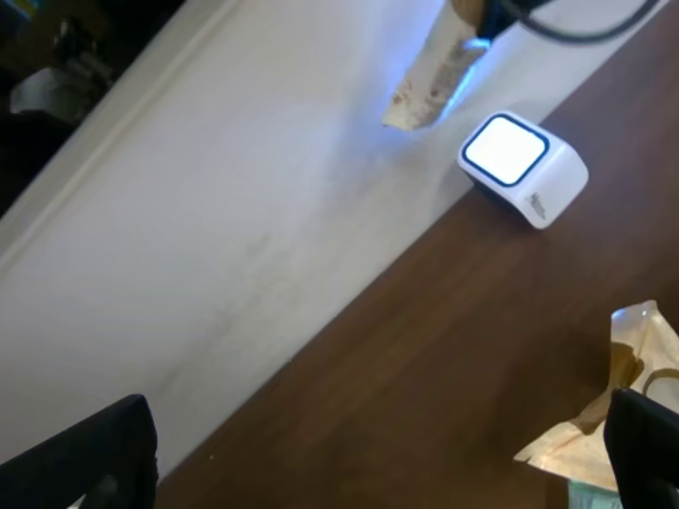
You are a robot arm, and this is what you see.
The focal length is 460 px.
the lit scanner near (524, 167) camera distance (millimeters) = 489
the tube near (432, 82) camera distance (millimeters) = 405
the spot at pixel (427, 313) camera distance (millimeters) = 567
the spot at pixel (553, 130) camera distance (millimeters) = 578
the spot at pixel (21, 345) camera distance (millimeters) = 569
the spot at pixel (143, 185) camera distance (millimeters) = 503
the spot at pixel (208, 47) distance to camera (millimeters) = 448
